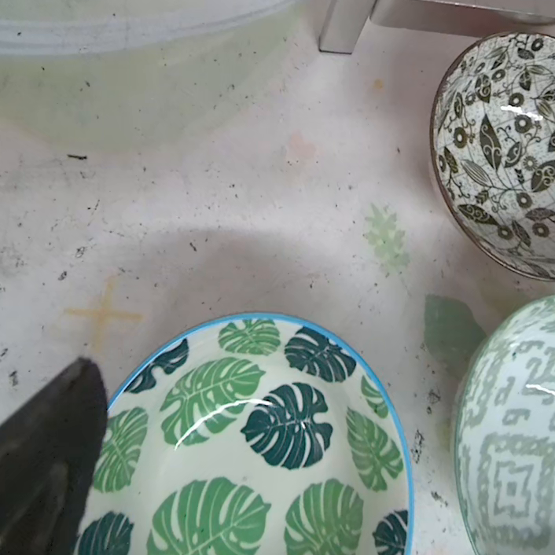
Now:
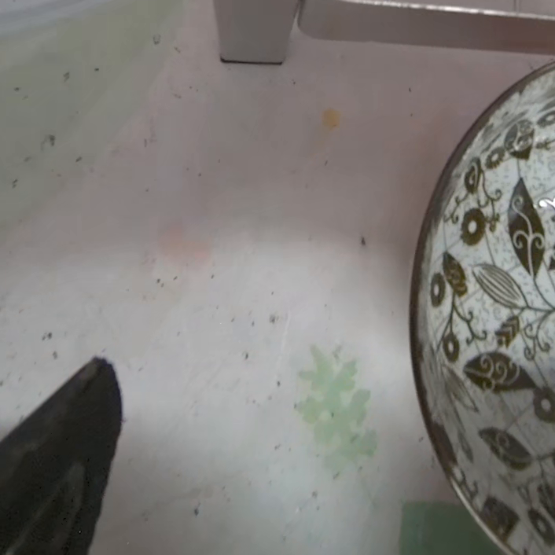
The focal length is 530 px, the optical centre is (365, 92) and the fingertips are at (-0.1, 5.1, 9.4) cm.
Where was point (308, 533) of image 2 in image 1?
[372, 305]
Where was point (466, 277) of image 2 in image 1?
[457, 164]
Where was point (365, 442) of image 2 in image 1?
[403, 259]
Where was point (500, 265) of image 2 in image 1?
[476, 162]
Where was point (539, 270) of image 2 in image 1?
[499, 168]
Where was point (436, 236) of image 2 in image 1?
[439, 136]
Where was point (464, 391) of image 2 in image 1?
[460, 216]
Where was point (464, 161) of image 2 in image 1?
[450, 90]
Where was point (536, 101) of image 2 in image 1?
[487, 57]
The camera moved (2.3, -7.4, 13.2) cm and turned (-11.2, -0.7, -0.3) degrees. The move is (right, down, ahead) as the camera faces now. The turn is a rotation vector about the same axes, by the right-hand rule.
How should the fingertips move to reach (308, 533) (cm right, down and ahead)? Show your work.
In image 1: (372, 305)
Lens distortion: small
Corrected for the turn = (372, 305) rotated by (11.2, 0.7, 0.3) degrees = (377, 192)
Disparity in y = 192 - 533 = -341 px
Pixels from centre = 192 - 92 = 100 px
Depth = (focal length * move down - pixels from centre * move ahead) / disparity = (530 * (-7.4) - 100 * 13.2) / (-341) = (-3922 - 1320) / (-341) = -5242 / (-341) = 15.4 cm
Right of the camera: about -1.6 cm
Down from the camera: about 12.0 cm
Offset = (right, down, depth) - fingertips = (-1.6, 12.0, 15.4) - (-0.1, 5.1, 9.4) = (-1.5, 6.9, 6.0) cm
Between the fingers? no
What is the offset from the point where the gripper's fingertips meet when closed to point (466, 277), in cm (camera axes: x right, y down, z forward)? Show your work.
In image 1: (457, 164)
Lens distortion: small
Corrected for the turn = (457, 164) rotated by (11.2, 0.7, 0.3) degrees = (463, 60)
Disparity in y = 60 - 277 = -217 px
Pixels from centre = 60 - 92 = -32 px
Depth = (focal length * move down - pixels from centre * move ahead) / disparity = (530 * (-7.4) - (-32) * 13.2) / (-217) = (-3922 - (-422.4)) / (-217) = -3499.6 / (-217) = 16.1 cm
Right of the camera: about 3.1 cm
Down from the camera: about 5.3 cm
Offset = (right, down, depth) - fingertips = (3.1, 5.3, 16.1) - (-0.1, 5.1, 9.4) = (3.2, 0.2, 6.7) cm
Between the fingers? no
